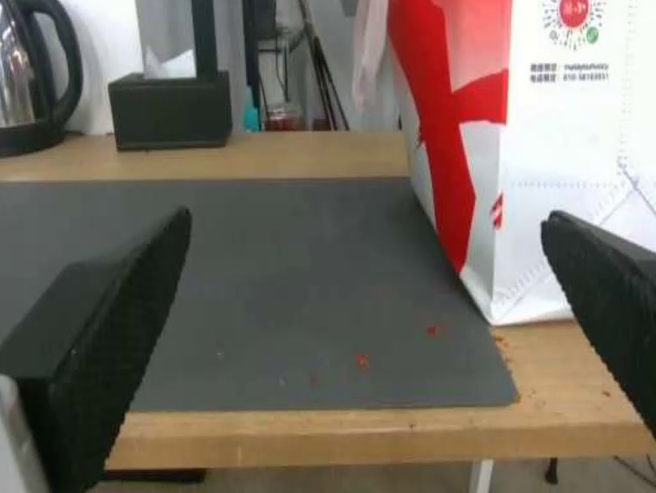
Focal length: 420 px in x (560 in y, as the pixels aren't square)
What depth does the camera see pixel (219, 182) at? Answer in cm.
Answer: About 64.6 cm.
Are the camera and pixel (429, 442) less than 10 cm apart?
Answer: No.
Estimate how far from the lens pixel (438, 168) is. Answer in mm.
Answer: About 374 mm.
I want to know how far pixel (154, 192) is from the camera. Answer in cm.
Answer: About 61.7 cm.
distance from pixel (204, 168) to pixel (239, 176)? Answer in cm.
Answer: About 7.7 cm.
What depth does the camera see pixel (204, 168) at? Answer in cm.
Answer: About 70.4 cm.
